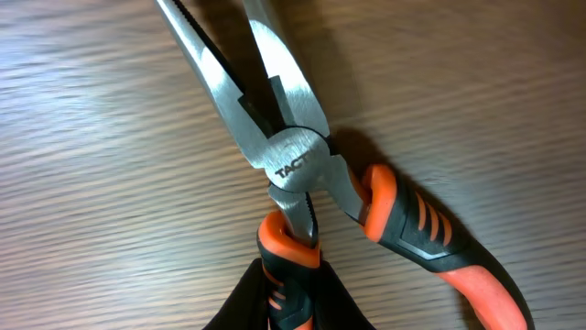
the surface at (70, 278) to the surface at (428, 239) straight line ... 4.6 in
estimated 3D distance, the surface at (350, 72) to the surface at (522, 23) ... 1.6 in
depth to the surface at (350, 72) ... 2.9 in
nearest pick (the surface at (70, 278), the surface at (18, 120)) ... the surface at (18, 120)
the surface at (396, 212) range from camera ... 2.9 in
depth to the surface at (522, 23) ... 2.7 in
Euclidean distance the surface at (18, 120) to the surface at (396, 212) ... 4.1 in
